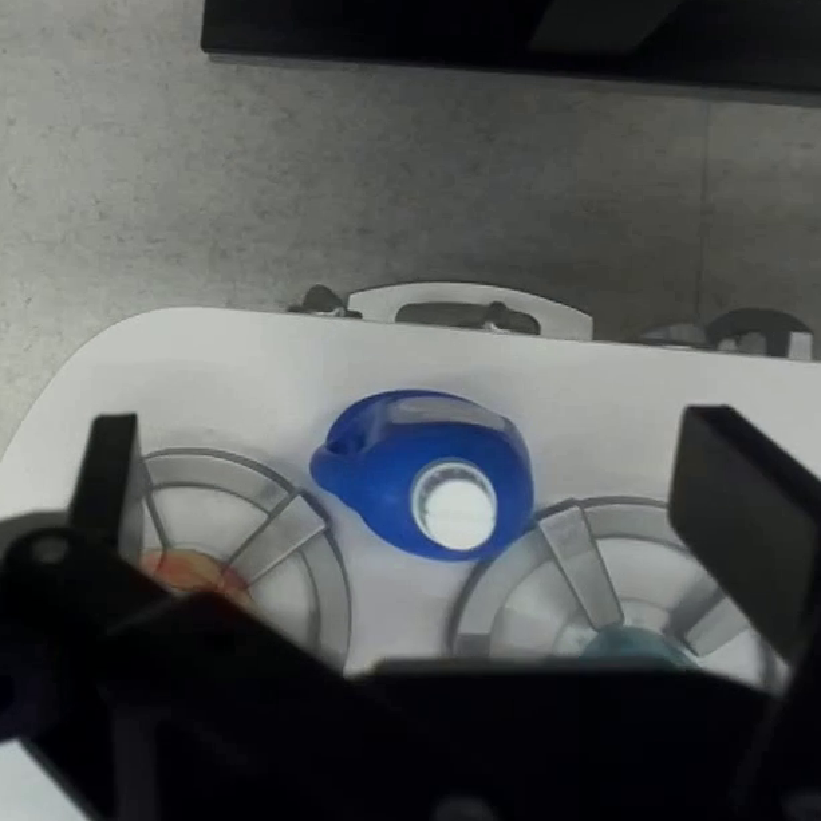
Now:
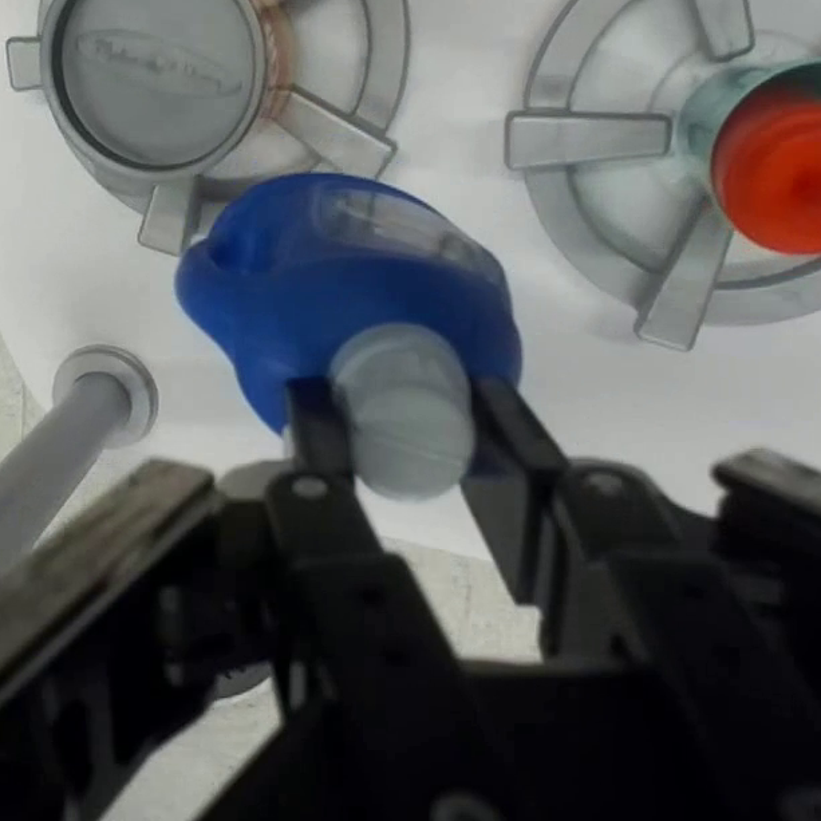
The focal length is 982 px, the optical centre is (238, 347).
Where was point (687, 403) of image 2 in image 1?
out of view
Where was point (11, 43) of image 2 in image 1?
hidden
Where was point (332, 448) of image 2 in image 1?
on the gripper
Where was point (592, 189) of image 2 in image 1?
hidden
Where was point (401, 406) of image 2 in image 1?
moved
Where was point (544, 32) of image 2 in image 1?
[462, 592]
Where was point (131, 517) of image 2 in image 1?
on the gripper
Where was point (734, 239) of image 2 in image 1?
hidden
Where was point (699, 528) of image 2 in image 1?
on the gripper
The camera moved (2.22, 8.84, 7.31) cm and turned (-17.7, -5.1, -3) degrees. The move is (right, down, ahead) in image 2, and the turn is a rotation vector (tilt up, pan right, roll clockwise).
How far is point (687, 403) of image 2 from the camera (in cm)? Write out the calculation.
Same point in image 1: out of view, so can't triangulate
Depth by eye ~ 36.9 cm
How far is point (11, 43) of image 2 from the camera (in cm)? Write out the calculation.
Same point in image 1: hidden, so can't triangulate
Depth by eye ~ 36.6 cm
